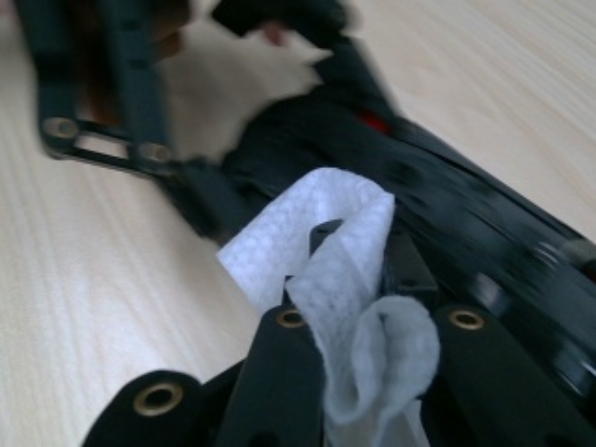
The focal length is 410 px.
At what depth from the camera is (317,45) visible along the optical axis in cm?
15.4

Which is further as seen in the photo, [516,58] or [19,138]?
[516,58]

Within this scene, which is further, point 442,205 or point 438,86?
point 438,86

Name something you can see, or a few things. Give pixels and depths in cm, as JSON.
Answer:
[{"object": "folded white wipe", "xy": [330, 252], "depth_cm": 7.9}]

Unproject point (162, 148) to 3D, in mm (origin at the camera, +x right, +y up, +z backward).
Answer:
(-36, 20, -110)

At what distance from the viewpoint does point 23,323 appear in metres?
0.141

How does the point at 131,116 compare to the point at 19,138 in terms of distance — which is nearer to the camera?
the point at 131,116

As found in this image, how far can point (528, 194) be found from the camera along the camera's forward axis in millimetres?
171

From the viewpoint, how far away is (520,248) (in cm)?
11.4

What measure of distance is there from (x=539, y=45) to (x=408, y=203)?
0.569 feet

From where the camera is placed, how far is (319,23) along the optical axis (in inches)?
5.68

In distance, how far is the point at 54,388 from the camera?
13.0 centimetres

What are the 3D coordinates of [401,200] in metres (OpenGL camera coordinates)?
(0.033, 0.007, -0.128)

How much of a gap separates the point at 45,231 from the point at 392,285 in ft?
0.463

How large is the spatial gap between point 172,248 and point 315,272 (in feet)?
0.313

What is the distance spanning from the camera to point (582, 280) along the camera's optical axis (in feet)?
0.349

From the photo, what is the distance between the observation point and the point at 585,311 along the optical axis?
0.103 meters

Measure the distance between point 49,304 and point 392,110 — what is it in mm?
138
